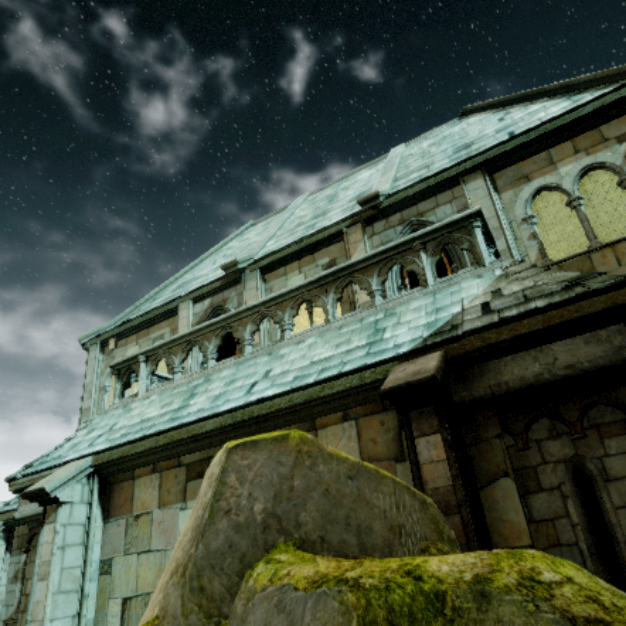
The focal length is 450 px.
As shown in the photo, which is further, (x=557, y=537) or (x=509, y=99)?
(x=509, y=99)

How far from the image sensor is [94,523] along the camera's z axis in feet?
27.1

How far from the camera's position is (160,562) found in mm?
7376

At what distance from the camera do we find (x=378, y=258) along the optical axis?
326 inches

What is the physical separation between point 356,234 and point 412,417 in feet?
23.6

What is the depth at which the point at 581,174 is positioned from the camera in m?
9.20

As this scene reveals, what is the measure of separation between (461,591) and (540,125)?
10261 millimetres

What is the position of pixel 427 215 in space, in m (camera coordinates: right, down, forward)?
(2.75, -2.30, 10.78)

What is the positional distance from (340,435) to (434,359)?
1874 millimetres

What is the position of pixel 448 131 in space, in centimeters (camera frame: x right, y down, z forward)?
(469, -623, 1557)

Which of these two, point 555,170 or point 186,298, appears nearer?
point 555,170

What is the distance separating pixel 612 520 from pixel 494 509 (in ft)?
3.86

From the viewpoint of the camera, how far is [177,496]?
25.2ft

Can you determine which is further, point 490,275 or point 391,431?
point 490,275

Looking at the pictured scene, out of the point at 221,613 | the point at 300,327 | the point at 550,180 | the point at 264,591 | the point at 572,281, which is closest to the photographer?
the point at 264,591

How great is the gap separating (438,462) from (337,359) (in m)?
2.43

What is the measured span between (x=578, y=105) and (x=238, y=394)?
31.4 feet

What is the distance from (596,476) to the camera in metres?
4.65

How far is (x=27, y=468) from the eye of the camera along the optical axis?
9993 millimetres

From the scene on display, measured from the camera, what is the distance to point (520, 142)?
991cm

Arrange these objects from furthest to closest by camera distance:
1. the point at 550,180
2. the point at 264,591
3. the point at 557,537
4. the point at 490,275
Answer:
the point at 550,180 > the point at 490,275 > the point at 557,537 > the point at 264,591

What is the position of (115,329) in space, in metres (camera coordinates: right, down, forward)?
(-6.67, 0.60, 15.92)

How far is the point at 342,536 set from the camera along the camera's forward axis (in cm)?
376
